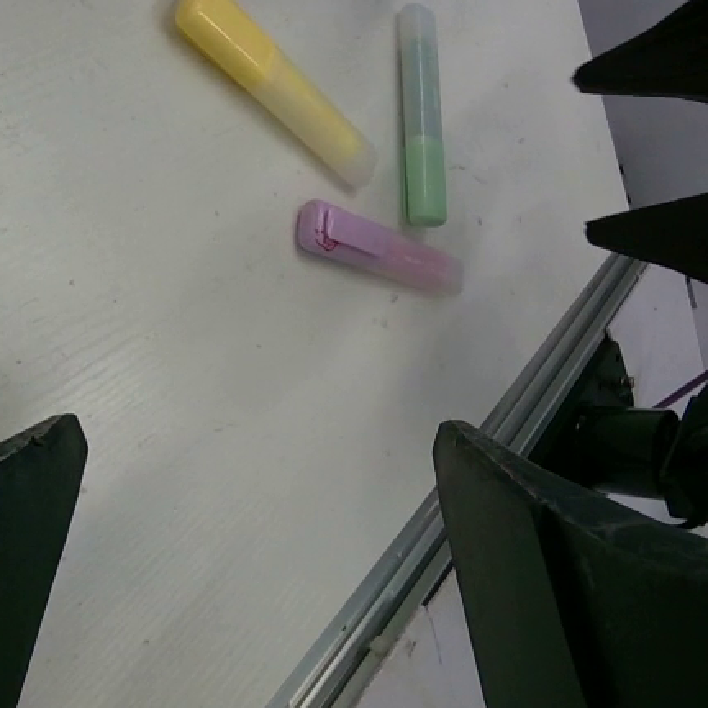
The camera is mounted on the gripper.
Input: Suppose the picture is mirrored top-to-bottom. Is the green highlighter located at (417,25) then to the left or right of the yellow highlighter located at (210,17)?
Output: right
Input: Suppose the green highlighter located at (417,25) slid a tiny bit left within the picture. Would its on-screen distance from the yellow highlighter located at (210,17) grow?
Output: no
